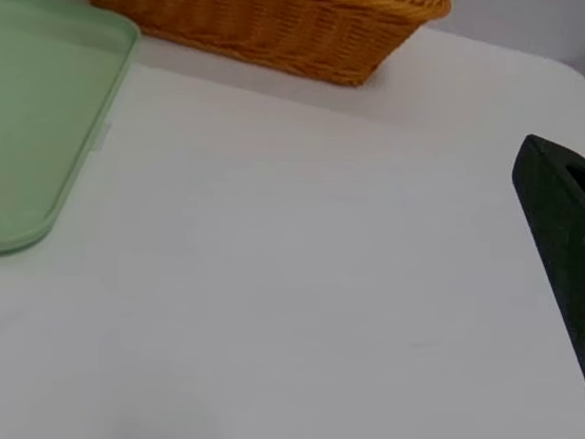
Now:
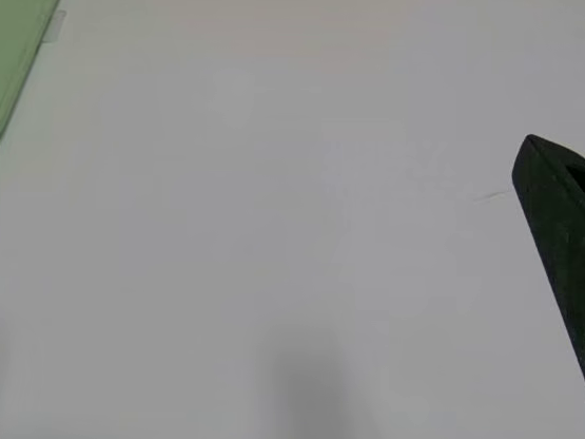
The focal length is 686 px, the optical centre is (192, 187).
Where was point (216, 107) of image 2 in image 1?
[222, 231]
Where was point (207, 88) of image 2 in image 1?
[217, 213]
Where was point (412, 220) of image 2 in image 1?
[361, 353]
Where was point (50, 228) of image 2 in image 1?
[81, 313]
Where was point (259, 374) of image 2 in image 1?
out of view
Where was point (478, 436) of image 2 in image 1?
out of view
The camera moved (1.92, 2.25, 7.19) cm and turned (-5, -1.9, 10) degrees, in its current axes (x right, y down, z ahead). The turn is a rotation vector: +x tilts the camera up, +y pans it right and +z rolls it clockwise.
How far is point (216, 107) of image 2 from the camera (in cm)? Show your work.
Same point in image 1: (222, 231)
Lens distortion: small
With the camera's turn undone = (222, 231) rotated by (5, 1.9, -10) degrees = (247, 164)
Shift in y = 164 - 107 = 57 px
Pixels from centre = 164 - 187 = -23 px
Depth = (focal length * move down - pixels from centre * move ahead) / shift = (686 * 2.25 - (-23) * 7.19) / 57 = (1543.5 - (-165.37)) / 57 = 1708.87 / 57 = 30.0 cm
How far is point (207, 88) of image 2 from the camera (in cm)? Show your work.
Same point in image 1: (217, 213)
Lens distortion: small
With the camera's turn undone = (217, 213) rotated by (5, 1.9, -10) degrees = (239, 147)
Shift in y = 147 - 88 = 59 px
Pixels from centre = 147 - 187 = -40 px
Depth = (focal length * move down - pixels from centre * move ahead) / shift = (686 * 2.25 - (-40) * 7.19) / 59 = (1543.5 - (-287.6)) / 59 = 1831.1 / 59 = 31.0 cm
